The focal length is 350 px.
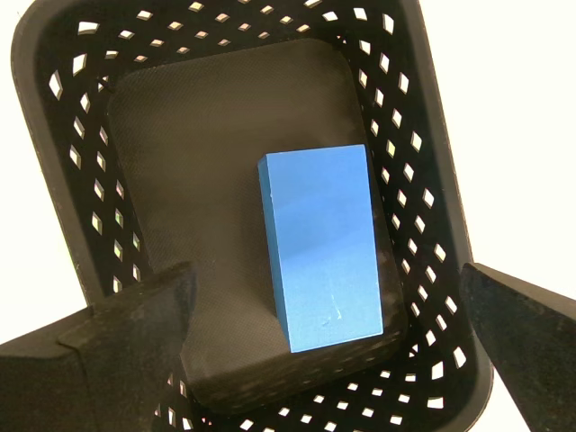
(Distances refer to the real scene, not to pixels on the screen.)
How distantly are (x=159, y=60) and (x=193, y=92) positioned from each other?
0.063 ft

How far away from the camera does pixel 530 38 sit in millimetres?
202

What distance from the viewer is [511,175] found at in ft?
0.68

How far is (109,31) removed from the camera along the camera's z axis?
12.8cm

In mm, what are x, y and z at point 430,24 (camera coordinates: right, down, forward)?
(74, -106, 190)

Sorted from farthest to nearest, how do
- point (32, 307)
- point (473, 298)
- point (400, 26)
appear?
point (32, 307) → point (400, 26) → point (473, 298)

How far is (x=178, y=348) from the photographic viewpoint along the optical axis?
0.09m

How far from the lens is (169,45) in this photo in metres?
0.15

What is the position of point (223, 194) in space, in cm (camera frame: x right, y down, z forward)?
(-3.6, -1.2, 17.5)

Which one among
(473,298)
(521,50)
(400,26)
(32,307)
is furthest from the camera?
(521,50)

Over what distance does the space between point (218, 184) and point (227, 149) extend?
18 millimetres

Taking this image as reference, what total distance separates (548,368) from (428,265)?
0.09 m

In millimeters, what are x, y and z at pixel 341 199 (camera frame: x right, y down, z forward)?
(18, -8, 141)

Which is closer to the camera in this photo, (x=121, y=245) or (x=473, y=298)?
(x=473, y=298)

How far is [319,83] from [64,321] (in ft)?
0.51

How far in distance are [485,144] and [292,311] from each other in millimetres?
150

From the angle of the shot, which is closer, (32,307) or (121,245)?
(121,245)

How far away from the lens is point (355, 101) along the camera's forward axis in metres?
0.18

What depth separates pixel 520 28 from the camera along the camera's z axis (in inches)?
7.89

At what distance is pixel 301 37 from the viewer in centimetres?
17.4

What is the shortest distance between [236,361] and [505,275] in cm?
13.7

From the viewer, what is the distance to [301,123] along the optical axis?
0.18m
